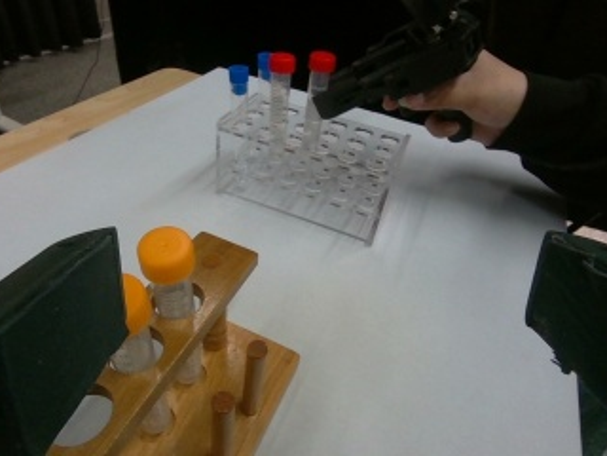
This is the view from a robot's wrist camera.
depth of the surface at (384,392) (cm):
25.6
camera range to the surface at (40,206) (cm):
34.4
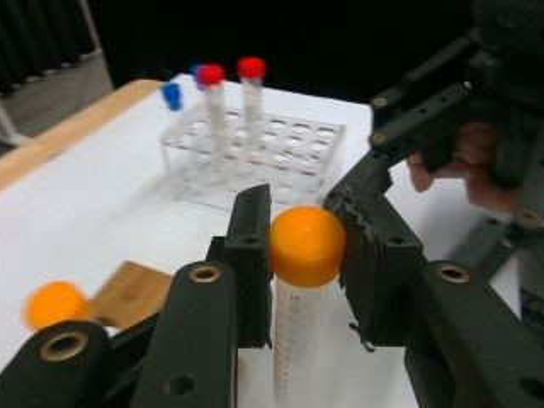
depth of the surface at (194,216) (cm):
35.9
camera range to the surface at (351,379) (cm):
23.9
